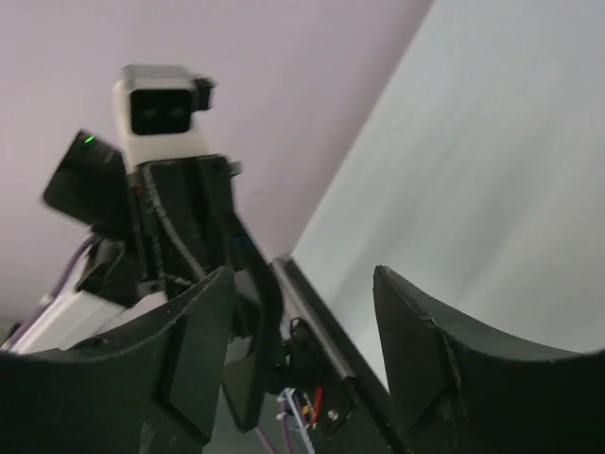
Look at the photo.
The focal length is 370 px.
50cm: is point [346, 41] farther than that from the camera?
yes

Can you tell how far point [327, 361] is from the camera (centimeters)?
approx. 58.2cm

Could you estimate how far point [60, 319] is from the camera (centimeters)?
approx. 37.2cm

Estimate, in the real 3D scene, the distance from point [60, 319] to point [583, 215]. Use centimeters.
approx. 53.4cm

